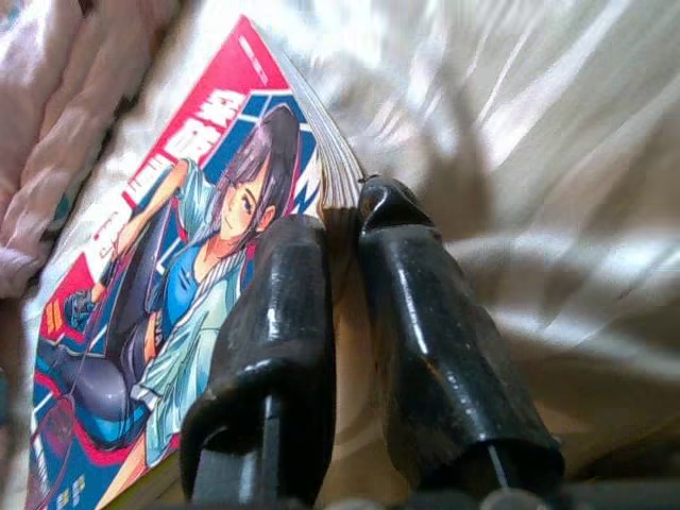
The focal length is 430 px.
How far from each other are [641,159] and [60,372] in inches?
9.57

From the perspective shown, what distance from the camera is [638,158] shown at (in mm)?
94

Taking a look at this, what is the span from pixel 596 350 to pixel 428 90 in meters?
0.080

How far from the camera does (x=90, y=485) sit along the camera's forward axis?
0.499ft

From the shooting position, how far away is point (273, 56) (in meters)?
0.163

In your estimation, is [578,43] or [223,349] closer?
[223,349]

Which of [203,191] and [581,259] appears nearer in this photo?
[581,259]

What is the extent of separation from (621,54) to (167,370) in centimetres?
15.8

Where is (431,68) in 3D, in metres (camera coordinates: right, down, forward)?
(0.029, -0.053, 0.125)

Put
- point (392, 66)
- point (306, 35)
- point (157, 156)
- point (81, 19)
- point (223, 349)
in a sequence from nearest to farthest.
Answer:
1. point (223, 349)
2. point (392, 66)
3. point (306, 35)
4. point (157, 156)
5. point (81, 19)

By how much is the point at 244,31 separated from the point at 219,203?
0.081m

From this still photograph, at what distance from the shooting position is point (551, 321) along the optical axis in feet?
0.322

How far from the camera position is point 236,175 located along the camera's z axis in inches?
6.18

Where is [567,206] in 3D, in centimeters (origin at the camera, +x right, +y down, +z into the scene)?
(5.4, -1.0, 9.8)

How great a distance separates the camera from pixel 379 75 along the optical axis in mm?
134

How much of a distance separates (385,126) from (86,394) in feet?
0.538

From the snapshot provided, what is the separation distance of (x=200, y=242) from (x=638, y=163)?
13.6 cm

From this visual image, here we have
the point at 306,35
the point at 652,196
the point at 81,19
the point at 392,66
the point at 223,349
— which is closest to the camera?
the point at 223,349

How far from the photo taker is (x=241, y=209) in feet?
0.484

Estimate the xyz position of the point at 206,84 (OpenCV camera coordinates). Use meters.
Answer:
(-0.058, -0.076, 0.194)

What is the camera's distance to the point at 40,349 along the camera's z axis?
0.232m

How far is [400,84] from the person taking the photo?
12.8cm

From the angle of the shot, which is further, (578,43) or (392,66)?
(392,66)
